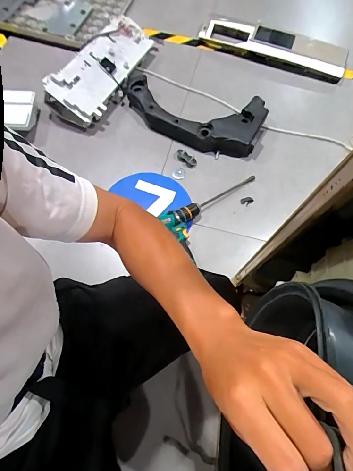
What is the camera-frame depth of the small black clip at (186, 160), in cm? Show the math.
Edges: (176, 151), (196, 165)
Physical size across the view ≈ 8.3 cm
Size in the image = √((196 − 176)² + (165 − 151)²) = 24 px
Focal length ≈ 300 px
Distance from the camera = focal length × physical size / size in the image = 300 × 8.3 / 24 = 103.8 cm
